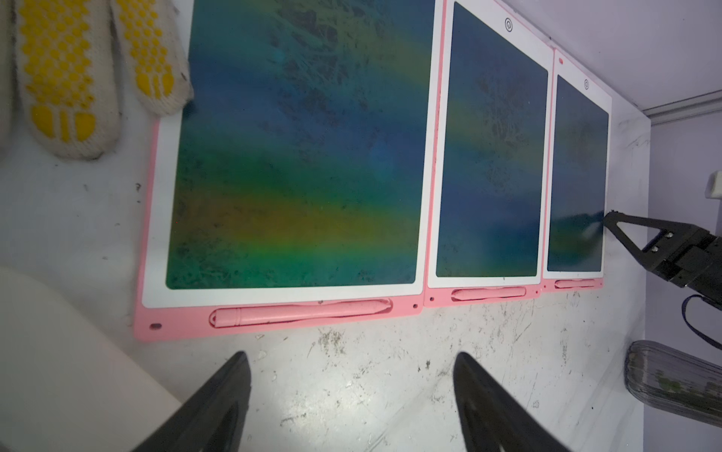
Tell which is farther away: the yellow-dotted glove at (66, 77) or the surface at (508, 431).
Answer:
the yellow-dotted glove at (66, 77)
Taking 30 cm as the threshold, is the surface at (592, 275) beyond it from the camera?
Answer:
yes
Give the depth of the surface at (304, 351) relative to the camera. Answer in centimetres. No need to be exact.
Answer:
17 cm
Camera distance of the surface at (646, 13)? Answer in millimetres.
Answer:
313 mm
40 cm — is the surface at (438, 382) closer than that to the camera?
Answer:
yes
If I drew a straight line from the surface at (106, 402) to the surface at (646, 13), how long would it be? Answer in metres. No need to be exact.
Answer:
0.61 m
